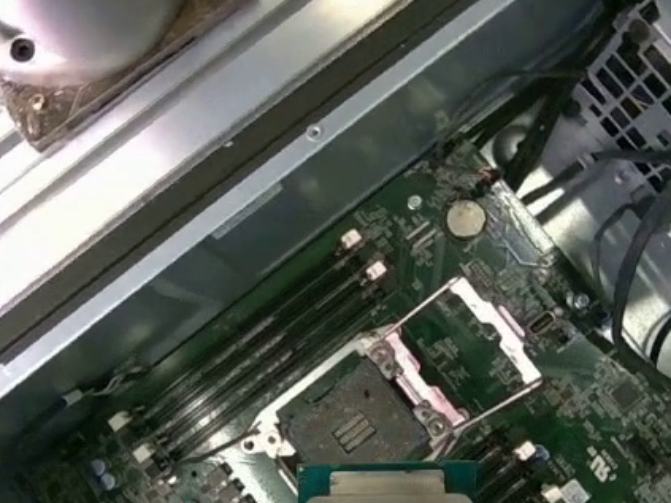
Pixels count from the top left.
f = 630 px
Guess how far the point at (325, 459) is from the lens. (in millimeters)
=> Around 311 mm.
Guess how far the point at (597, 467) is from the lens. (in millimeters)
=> Around 308 mm.
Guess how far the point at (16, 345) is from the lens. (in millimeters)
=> Around 182 mm.
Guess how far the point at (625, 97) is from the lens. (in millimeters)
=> Around 309 mm.
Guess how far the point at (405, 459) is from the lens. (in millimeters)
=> Around 309 mm.
